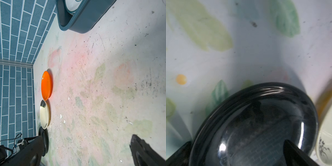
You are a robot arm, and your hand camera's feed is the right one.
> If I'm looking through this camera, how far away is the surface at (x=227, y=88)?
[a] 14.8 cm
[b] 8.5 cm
b
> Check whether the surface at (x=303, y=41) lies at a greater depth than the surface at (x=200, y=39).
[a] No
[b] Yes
b
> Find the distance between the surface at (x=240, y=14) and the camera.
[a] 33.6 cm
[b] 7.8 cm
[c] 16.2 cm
b
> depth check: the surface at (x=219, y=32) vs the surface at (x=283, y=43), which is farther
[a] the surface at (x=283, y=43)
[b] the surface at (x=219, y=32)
a
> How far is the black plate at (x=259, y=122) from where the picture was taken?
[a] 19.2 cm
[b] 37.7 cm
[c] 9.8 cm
c
